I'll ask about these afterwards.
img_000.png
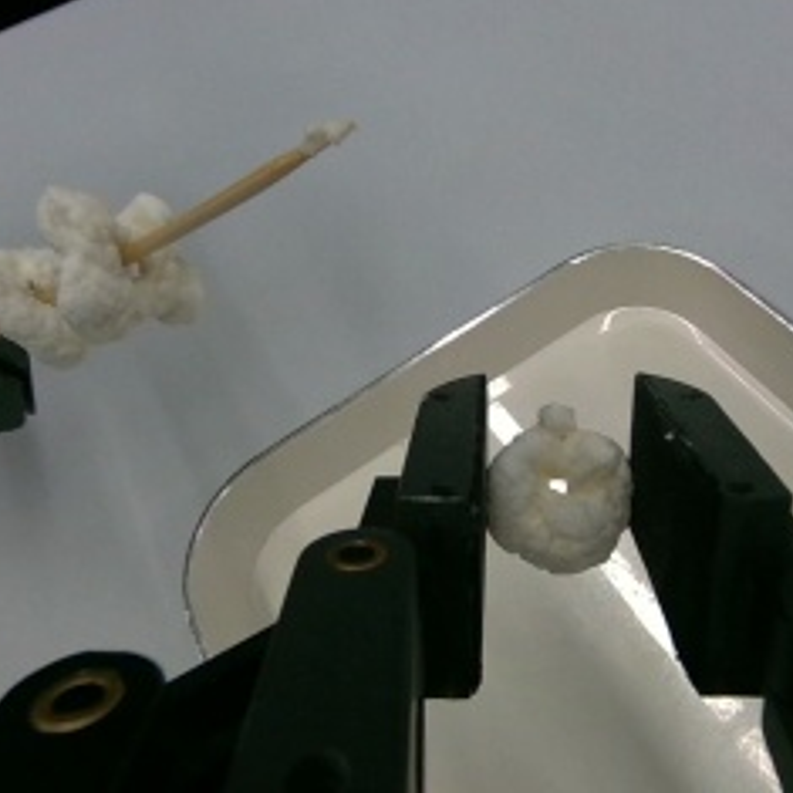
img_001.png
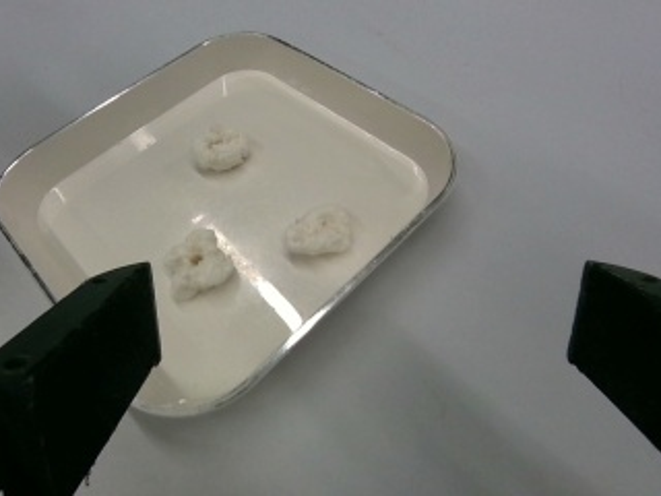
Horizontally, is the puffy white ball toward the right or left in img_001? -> left
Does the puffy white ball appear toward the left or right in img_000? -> right
